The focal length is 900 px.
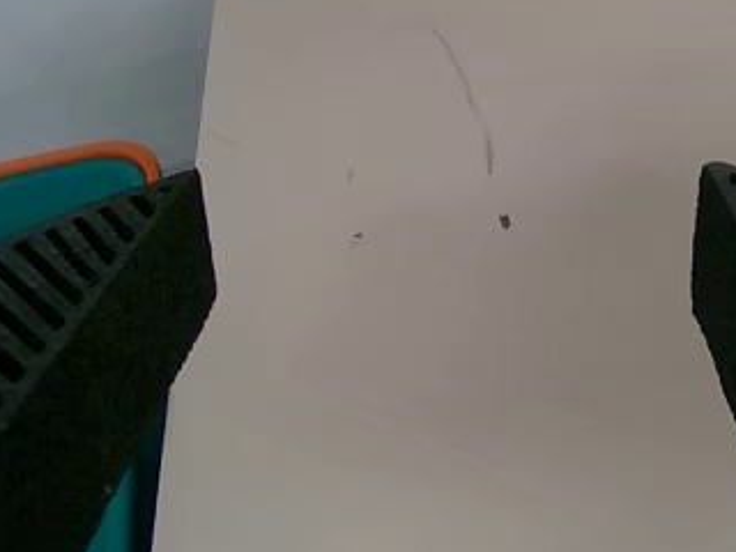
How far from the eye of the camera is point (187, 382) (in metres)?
0.342

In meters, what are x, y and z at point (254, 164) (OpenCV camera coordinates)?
(-0.048, -0.049, 0.395)

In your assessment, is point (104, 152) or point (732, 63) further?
point (104, 152)

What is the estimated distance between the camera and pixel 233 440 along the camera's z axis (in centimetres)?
32.5

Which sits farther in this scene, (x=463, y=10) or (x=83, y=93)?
(x=83, y=93)

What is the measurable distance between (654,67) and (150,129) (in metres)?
0.414

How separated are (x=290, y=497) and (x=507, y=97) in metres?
0.187

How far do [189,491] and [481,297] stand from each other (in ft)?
0.389

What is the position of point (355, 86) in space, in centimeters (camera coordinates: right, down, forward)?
(-0.6, -8.6, 40.8)

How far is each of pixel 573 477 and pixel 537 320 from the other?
59 mm

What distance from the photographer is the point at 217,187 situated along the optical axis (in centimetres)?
39.2

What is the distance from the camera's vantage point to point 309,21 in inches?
17.34

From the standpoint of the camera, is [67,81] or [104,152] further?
[67,81]

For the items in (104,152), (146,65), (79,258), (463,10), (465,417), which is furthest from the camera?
(146,65)

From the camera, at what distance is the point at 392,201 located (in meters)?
0.366

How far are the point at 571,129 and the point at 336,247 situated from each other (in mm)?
108

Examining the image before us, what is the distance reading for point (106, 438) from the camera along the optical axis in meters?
0.111

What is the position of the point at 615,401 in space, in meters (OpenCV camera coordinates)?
(0.083, 0.042, 0.297)

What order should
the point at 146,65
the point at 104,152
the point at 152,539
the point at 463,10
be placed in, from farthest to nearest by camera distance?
the point at 146,65, the point at 104,152, the point at 463,10, the point at 152,539

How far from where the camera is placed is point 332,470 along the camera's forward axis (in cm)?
31.0

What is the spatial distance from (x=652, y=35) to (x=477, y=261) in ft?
0.462

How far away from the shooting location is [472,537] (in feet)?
0.938

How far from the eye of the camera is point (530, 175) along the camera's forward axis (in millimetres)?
357
